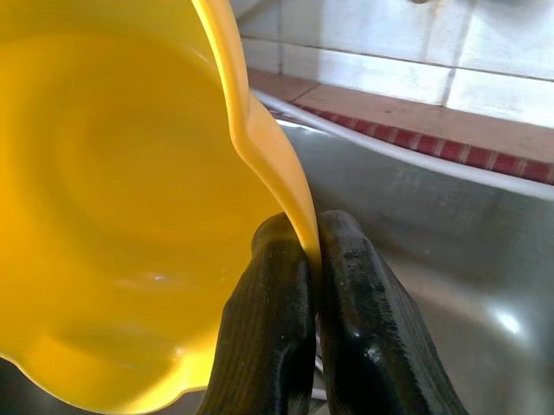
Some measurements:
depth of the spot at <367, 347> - 0.06 m
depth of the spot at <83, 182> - 0.13 m
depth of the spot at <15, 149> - 0.12 m
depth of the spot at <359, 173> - 0.32 m
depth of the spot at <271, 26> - 0.39 m
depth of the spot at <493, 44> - 0.28 m
